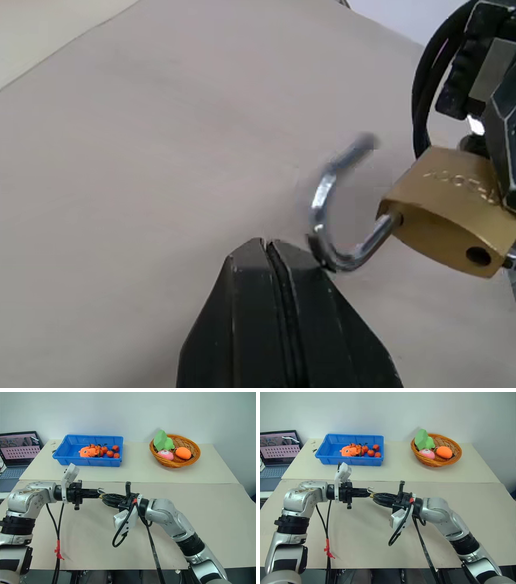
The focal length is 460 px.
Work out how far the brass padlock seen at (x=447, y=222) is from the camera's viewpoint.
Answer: 8.5 centimetres.
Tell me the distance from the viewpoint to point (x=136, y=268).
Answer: 23.0 centimetres.
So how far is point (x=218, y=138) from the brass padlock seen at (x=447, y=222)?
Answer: 26.6 centimetres.
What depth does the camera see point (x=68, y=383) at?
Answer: 17.5 centimetres.
